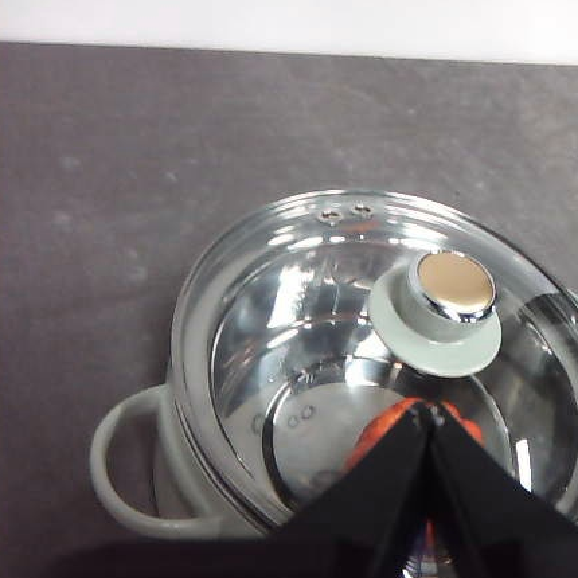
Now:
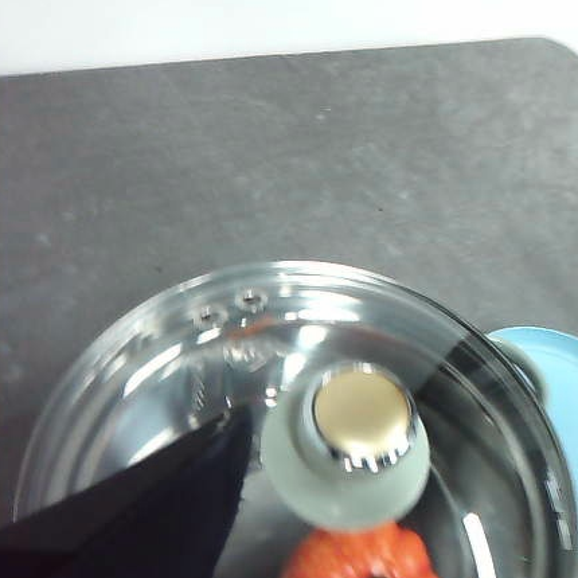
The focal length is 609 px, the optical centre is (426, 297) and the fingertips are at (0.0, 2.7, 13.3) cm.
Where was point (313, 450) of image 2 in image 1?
[414, 304]
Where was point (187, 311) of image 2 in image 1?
[313, 208]
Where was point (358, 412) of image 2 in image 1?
[452, 283]
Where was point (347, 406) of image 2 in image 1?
[444, 276]
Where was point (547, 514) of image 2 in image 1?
out of view
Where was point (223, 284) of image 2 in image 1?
[342, 196]
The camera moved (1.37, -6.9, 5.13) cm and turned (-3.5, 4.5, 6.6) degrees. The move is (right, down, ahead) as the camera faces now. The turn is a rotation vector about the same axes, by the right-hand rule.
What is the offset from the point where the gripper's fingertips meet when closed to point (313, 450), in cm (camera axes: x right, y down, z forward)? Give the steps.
In image 1: (414, 304)
Lens distortion: small
Without the rotation = (414, 304) rotated by (3.5, -4.5, -6.6) degrees = (365, 271)
Parallax in y = 271 − 450 = -179 px
Pixels from centre = 271 − 297 = -26 px
Depth = (focal length × move down − pixels from centre × move ahead) / parallax = (609 × (-6.9) − (-26) × 5.13) / (-179) = (-4202.1 − (-133.38)) / (-179) = -4068.72 / (-179) = 22.7 cm
Right of the camera = (x − centre x) × depth / focal length = (313 − 426) × 22.7 / 609 = -4.2 cm
Down from the camera = (y − centre y) × depth / focal length = (450 − 297) × 22.7 / 609 = 5.7 cm
From the fingertips = (right, down, depth) − fingertips = (-4.2, 5.7, 22.7) − (0.0, 2.7, 13.3) = (-4.2, 3.0, 9.4) cm
Would the fingertips close on that exact spot? no
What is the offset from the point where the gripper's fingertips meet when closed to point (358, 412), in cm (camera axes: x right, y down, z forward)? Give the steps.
In image 1: (452, 283)
Lens distortion: small
Without the rotation = (452, 283) rotated by (3.5, -4.5, -6.6) degrees = (400, 246)
Parallax in y = 246 − 412 = -166 px
Pixels from centre = 246 − 297 = -51 px
Depth = (focal length × move down − pixels from centre × move ahead) / parallax = (609 × (-6.9) − (-51) × 5.13) / (-166) = (-4202.1 − (-261.63)) / (-166) = -3940.47 / (-166) = 23.7 cm
Right of the camera = (x − centre x) × depth / focal length = (358 − 426) × 23.7 / 609 = -2.6 cm
Down from the camera = (y − centre y) × depth / focal length = (412 − 297) × 23.7 / 609 = 4.5 cm
From the fingertips = (right, down, depth) − fingertips = (-2.6, 4.5, 23.7) − (0.0, 2.7, 13.3) = (-2.6, 1.8, 10.4) cm
Would the fingertips close on that exact spot? no
